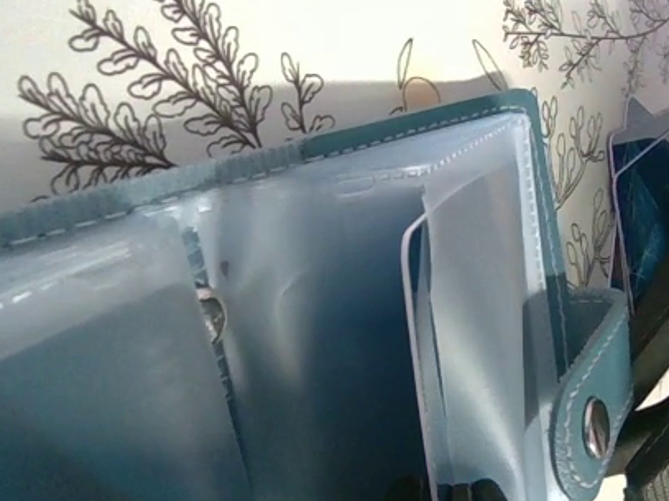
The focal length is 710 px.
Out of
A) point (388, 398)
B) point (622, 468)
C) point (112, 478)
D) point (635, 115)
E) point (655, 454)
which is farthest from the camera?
point (635, 115)

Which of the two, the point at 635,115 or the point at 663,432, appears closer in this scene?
the point at 663,432

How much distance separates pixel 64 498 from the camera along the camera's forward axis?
0.066 metres

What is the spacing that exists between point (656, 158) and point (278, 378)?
0.442 ft

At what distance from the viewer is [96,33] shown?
0.248 ft

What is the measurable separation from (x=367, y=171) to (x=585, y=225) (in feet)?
0.248

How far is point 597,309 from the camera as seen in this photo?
5.31 inches

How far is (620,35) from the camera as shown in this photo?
16.3 cm

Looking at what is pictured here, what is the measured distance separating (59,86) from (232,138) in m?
0.020

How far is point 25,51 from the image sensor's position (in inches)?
2.79

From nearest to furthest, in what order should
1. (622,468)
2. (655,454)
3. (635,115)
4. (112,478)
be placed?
(112,478) → (655,454) → (622,468) → (635,115)

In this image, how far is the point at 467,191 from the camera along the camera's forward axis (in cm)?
10.9

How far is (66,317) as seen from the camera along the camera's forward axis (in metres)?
0.068

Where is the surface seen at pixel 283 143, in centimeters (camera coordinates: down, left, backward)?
(-1.3, 0.6, -9.2)

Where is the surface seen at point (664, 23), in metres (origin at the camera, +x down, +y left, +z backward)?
(-0.062, -0.090, -0.183)

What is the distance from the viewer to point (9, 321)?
2.54 inches

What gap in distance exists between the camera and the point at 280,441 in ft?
0.271

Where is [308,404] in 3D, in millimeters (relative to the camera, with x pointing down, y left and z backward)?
(18, 3, -85)

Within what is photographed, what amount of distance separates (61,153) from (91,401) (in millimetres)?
24

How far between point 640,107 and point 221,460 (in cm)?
14.2

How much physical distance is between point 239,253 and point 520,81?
7.5 cm

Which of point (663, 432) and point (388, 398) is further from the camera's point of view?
point (663, 432)

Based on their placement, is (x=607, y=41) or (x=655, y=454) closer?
(x=655, y=454)
